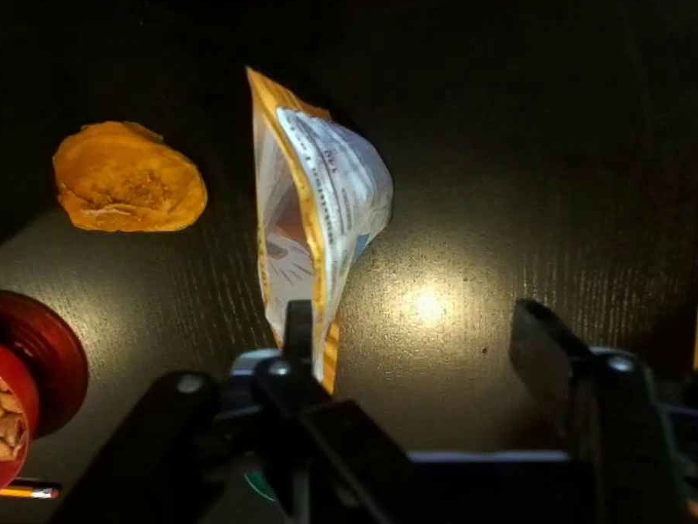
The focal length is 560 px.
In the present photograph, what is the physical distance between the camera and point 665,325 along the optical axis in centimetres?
42.4

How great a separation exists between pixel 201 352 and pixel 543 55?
0.306m

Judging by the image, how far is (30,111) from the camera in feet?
1.164

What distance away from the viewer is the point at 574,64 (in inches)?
14.66

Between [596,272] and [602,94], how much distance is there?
121 millimetres

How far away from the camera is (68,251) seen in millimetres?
380

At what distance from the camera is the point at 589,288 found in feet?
1.352

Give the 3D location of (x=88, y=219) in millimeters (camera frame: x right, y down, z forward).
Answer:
(-176, -29, 370)

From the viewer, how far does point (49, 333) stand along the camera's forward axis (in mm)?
394

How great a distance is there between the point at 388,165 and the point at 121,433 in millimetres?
305

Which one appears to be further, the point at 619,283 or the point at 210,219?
the point at 619,283

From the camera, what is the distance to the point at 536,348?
15.1 centimetres

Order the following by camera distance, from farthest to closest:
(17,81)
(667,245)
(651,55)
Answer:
(667,245)
(651,55)
(17,81)

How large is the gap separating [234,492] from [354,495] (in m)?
0.393

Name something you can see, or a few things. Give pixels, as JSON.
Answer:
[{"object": "bag", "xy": [348, 186]}]

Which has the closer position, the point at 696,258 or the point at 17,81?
the point at 17,81

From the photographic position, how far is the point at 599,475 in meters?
0.084

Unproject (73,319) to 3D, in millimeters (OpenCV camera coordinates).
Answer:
(-198, 41, 393)
